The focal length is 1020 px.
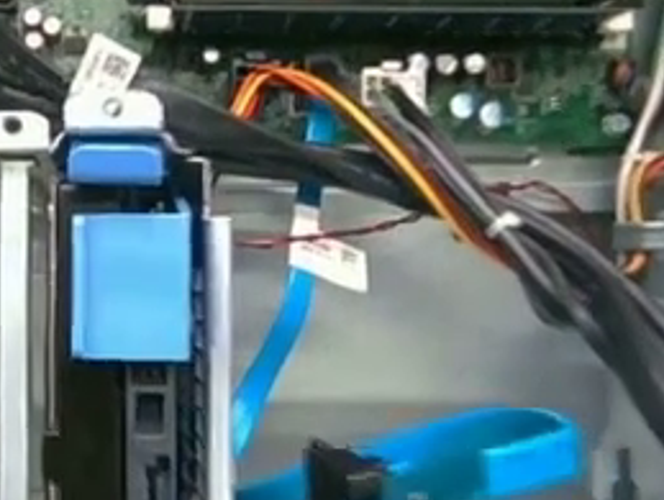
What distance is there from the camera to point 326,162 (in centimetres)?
27.2

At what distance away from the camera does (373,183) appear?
28.0 centimetres

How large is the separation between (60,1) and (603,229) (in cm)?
19.0

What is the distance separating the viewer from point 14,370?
176 mm

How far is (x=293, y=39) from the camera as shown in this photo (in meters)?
0.324

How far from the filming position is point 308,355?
1.130 ft

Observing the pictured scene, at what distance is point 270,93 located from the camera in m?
0.298

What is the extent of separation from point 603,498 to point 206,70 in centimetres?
17.1

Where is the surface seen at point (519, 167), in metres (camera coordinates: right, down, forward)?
(0.059, -0.027, 0.348)

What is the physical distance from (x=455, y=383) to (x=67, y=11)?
0.581 feet

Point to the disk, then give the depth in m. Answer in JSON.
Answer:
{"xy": [137, 401], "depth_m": 0.182}

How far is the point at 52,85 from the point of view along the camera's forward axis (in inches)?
9.90

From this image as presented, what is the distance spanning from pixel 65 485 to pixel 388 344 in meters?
0.183

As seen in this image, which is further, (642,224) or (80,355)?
(642,224)

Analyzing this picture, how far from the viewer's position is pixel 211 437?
0.627ft

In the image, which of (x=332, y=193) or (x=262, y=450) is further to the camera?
(x=262, y=450)

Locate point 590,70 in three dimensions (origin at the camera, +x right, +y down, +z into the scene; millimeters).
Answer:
(81, -58, 349)

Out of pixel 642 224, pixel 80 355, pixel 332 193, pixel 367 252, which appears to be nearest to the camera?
pixel 80 355
